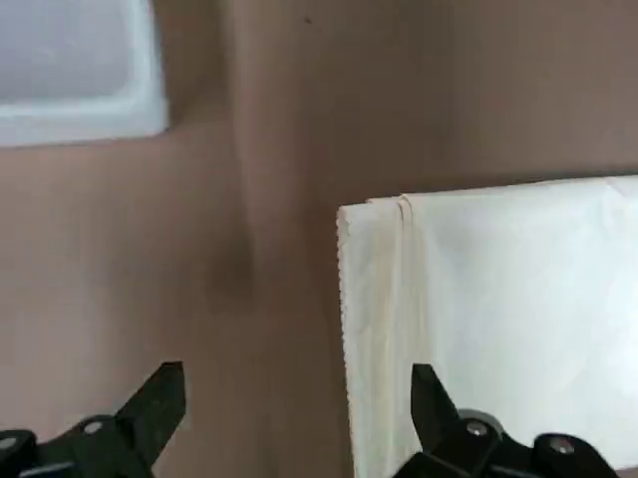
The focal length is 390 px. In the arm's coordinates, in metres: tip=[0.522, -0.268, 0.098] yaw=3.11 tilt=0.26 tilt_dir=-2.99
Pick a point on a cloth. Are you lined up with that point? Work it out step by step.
Cloth: pixel (503, 288)
Where the gripper would land: (272, 310)
Offset right in the image ≈ 0.161 m
Offset up in the image ≈ 0.009 m
Image right, in the arm's axes = (cos(yaw), sin(yaw)) = (cos(3.11), sin(3.11)) = (-1.000, 0.032)
Image up, in the arm's axes = (-sin(yaw), cos(yaw)) = (-0.032, -1.000)
Move = offset right × image right + offset up × image up = 0.161 × (-1.000, 0.032) + 0.009 × (-0.032, -1.000) = (-0.161, -0.004) m
Target = tip + move = (0.522, -0.268) + (-0.161, -0.004) = (0.361, -0.272) m
Length of the move = √((-0.161)² + (-0.004)²) = 0.161 m
Lined up (within 0.02 m)? 0.161 ≥ 0.02, so no
